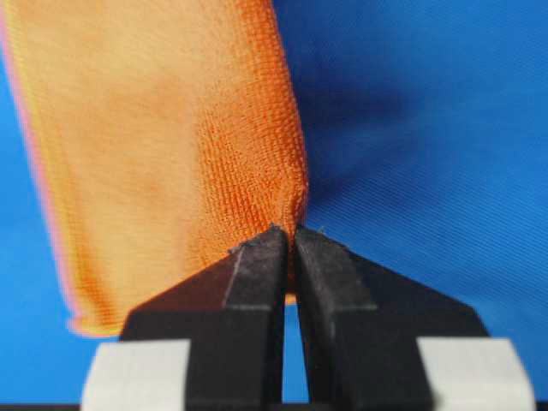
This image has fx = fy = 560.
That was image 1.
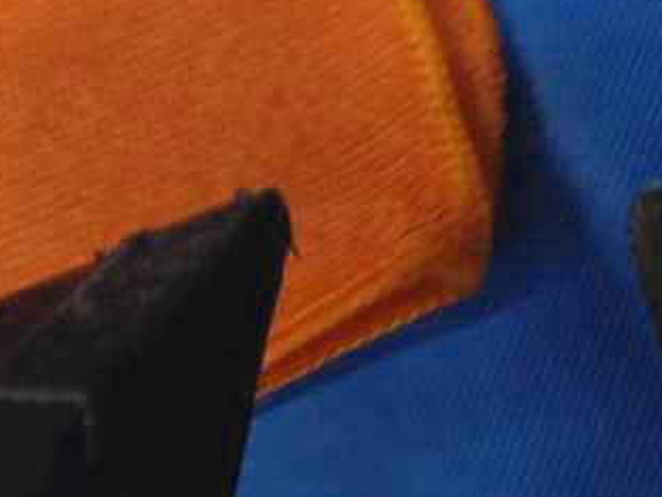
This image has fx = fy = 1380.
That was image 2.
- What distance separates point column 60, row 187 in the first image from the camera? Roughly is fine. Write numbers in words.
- two hundred eighteen millimetres
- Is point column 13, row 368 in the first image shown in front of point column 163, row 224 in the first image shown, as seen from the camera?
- no
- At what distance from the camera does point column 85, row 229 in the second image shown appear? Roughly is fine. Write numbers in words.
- two hundred fifteen millimetres
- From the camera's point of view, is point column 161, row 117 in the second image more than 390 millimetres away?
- no
